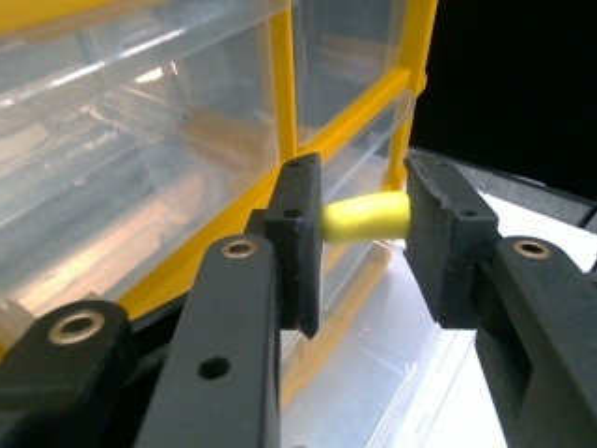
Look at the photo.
Which one is less deep in the scene, the point at x=362, y=114 or the point at x=424, y=316? point at x=362, y=114
does the point at x=476, y=124 exceed 78 cm in distance from the camera yes
Report the point-to-point distance between the point at x=222, y=280 and the point at x=349, y=282. In cm, please. 29.8
Where along the depth axis is the point at x=334, y=329, counting from the camera in cm? 34.6
Say the depth of the point at x=222, y=280. In cm, please. 7.0
What depth would a depth sensor at the camera report for the point at x=583, y=316 in cm? 5.7
camera to the point at x=349, y=282 distance pls
In cm, please. 35.9
In the actual world, the point at x=583, y=316 is how far from the point at x=424, y=316 in cm? 32.6
